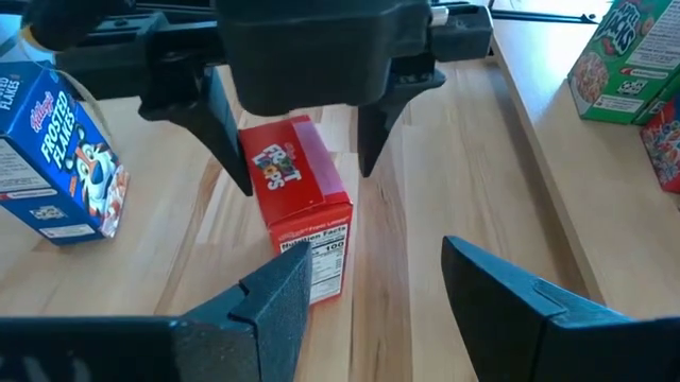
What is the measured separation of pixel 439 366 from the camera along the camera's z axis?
0.233 m

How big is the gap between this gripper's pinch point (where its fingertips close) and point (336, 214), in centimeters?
6.0

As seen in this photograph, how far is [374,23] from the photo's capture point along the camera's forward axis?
9.1cm

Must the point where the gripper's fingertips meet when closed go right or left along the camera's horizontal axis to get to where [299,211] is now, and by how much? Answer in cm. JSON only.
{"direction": "left", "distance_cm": 3.3}

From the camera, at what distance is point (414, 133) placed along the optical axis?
371 mm

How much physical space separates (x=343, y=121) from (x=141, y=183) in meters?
0.207

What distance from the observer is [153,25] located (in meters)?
0.141

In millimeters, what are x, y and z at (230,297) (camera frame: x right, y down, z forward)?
(-22, 21, 66)

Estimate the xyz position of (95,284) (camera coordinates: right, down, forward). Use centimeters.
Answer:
(-18.9, 7.1, 25.6)

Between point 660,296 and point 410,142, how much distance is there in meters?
0.229

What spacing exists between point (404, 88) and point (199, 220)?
0.703 feet

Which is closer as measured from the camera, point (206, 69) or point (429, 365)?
point (206, 69)

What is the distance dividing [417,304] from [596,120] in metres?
0.248

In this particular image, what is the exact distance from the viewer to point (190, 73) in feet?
0.483

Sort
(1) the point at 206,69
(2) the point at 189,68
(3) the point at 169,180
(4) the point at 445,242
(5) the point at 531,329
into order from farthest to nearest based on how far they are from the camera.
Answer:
(3) the point at 169,180
(1) the point at 206,69
(2) the point at 189,68
(4) the point at 445,242
(5) the point at 531,329

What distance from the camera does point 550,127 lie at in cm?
31.9

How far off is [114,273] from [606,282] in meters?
0.353

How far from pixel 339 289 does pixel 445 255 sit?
0.507 ft

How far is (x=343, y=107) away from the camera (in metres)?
0.391

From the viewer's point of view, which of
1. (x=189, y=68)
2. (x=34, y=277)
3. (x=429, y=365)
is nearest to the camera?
(x=189, y=68)

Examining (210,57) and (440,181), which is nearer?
(210,57)

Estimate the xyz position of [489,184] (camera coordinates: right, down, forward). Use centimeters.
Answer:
(13.8, -0.7, 33.2)

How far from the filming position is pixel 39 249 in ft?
0.890

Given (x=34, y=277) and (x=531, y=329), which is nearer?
(x=531, y=329)

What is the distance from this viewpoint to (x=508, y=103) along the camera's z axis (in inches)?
16.05

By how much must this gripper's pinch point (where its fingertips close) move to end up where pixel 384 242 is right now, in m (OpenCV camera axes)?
(0.021, 0.025, 0.180)

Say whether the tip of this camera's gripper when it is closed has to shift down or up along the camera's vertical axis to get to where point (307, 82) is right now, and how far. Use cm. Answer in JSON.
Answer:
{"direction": "up", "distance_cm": 5.0}
